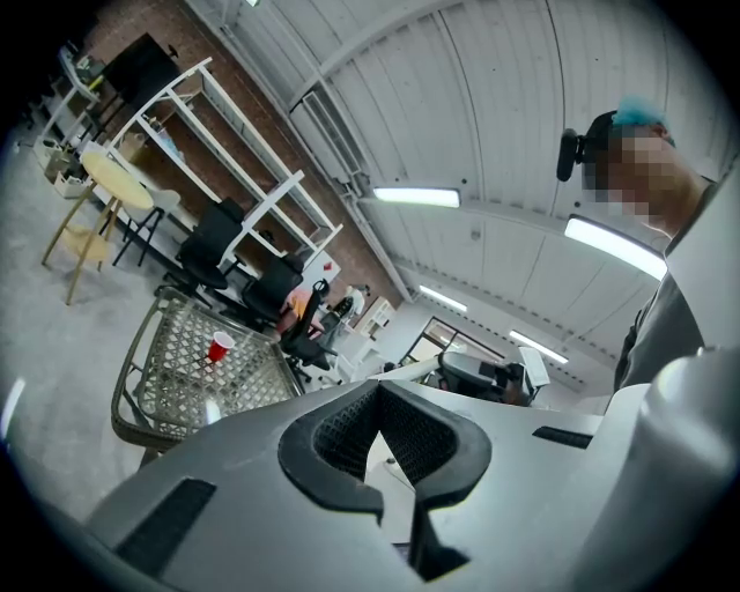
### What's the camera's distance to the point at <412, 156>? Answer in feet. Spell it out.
six feet

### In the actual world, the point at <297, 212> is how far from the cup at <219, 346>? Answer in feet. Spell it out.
ten feet

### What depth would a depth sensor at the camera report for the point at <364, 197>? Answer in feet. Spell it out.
ten feet

